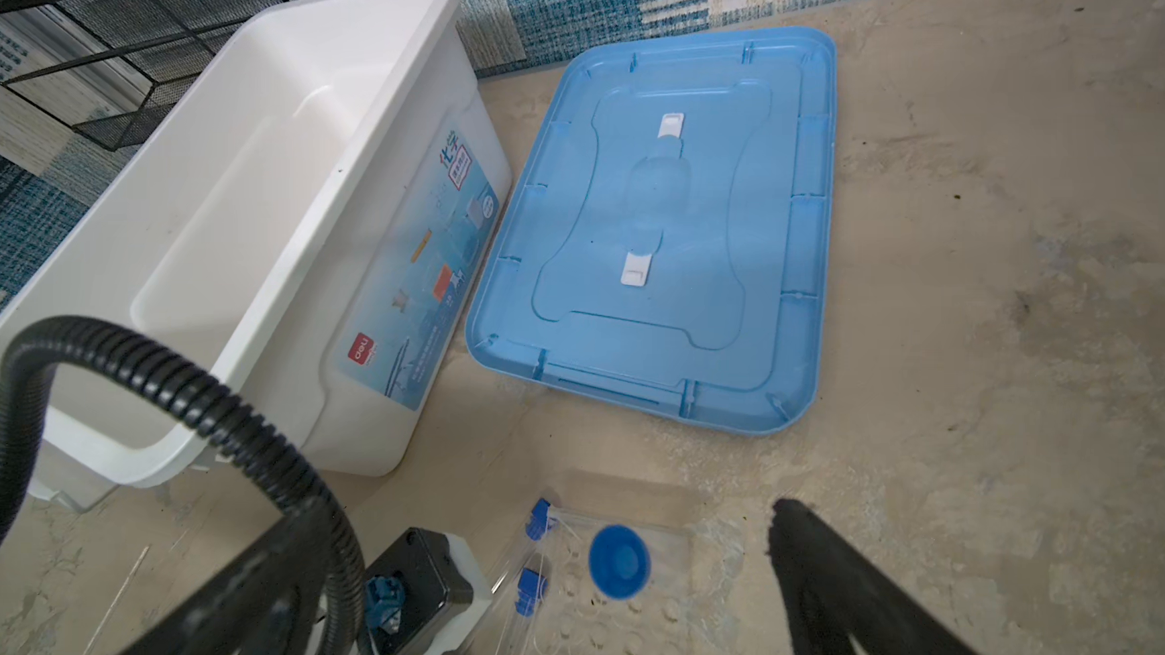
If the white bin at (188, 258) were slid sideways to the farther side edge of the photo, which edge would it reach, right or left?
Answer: right
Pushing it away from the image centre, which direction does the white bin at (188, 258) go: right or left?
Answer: left
